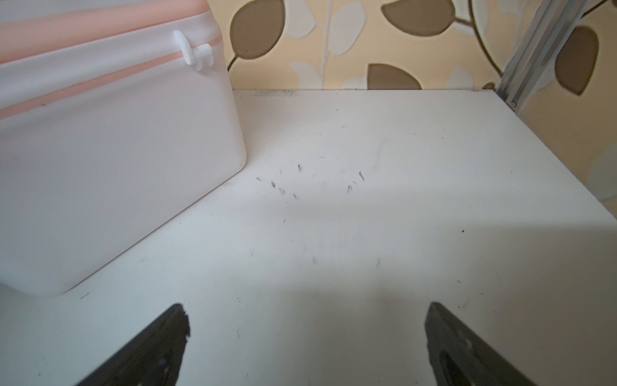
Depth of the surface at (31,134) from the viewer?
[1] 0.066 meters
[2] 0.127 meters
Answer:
2
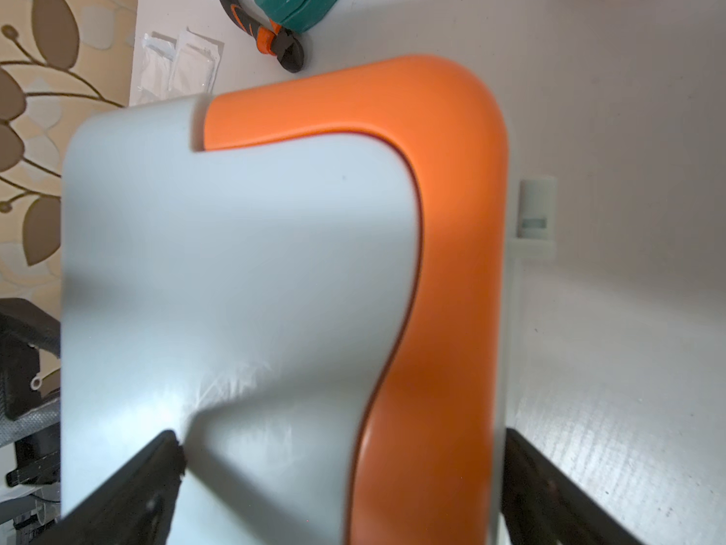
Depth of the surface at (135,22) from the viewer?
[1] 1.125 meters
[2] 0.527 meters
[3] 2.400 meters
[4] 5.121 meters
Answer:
2
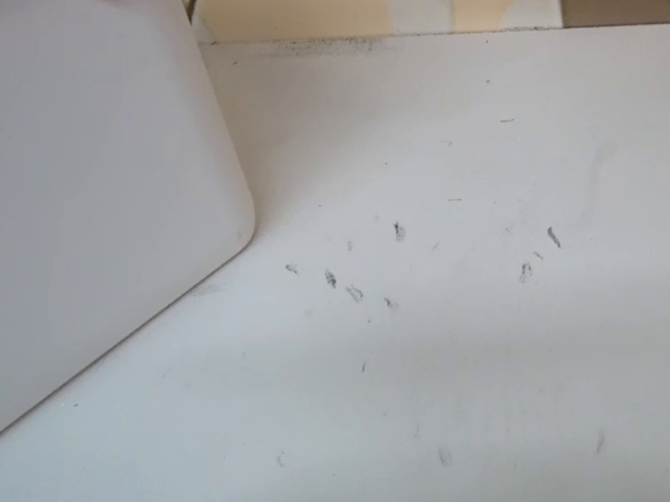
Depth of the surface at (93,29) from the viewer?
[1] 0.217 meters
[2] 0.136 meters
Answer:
1
